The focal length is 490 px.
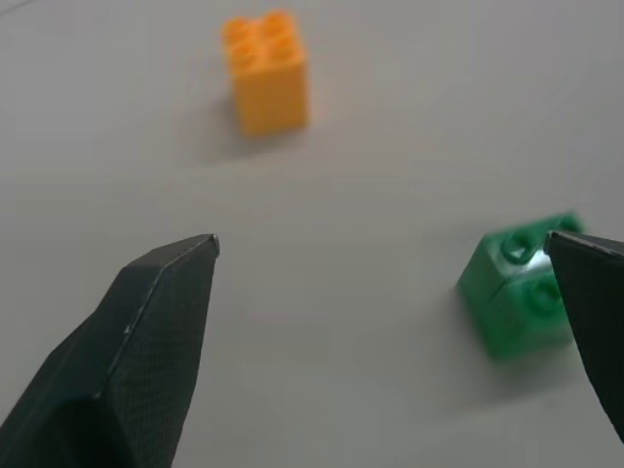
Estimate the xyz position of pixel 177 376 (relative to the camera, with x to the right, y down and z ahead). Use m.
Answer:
(-0.021, 0.022, 0.076)

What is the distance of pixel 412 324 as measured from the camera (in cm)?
15.0

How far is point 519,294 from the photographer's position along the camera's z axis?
0.124 m

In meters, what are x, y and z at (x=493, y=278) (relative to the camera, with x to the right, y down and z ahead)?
(0.050, 0.012, 0.133)

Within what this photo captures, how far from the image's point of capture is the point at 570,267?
90 mm

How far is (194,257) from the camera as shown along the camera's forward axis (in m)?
0.087

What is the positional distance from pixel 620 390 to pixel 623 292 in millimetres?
15

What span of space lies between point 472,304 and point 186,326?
98 millimetres

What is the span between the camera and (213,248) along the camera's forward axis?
99 mm

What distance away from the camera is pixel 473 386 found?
0.440 feet

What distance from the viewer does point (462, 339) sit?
14.5 cm

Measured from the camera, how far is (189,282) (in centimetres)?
8.4

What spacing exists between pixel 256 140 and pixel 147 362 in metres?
0.143

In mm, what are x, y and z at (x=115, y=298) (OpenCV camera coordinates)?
(-27, 9, 68)

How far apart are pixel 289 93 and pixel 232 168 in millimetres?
37

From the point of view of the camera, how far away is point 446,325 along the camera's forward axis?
149 mm

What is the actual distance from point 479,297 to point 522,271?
0.064 feet

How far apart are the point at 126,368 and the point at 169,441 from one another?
19mm
